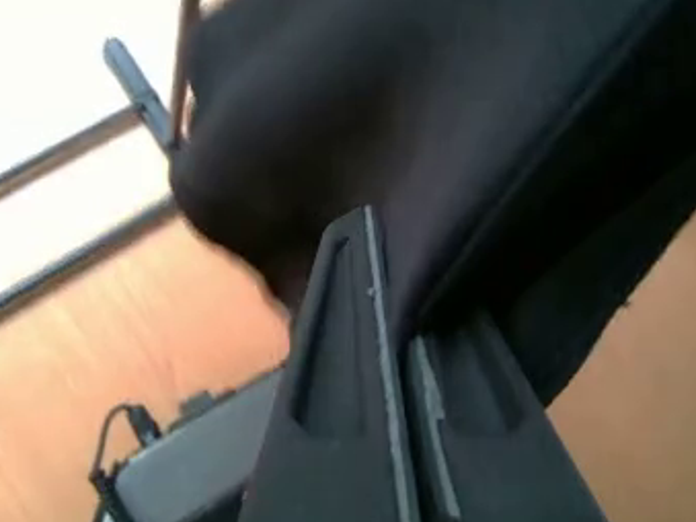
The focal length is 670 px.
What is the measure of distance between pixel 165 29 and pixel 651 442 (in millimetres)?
1109

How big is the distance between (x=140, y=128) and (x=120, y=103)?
0.168ft

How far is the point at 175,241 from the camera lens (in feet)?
3.491

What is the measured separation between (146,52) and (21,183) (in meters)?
0.291

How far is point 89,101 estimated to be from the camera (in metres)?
1.057

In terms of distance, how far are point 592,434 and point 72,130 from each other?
1008 mm

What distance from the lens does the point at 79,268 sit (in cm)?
102.0

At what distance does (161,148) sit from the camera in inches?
42.47

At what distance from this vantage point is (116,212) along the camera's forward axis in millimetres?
1054

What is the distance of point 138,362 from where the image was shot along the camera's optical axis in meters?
1.030

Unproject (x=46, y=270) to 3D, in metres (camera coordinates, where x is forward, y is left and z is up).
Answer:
(1.008, 0.461, -0.013)

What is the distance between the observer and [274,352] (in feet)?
3.579

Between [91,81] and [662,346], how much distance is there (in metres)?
1.090

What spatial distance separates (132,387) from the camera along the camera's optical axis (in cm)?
102.5

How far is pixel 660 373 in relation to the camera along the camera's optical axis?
1.225m

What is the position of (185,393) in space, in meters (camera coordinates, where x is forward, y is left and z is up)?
(1.044, 0.256, -0.206)

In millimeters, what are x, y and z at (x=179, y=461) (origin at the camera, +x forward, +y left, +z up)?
(827, 211, -248)

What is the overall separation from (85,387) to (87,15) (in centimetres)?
59.1
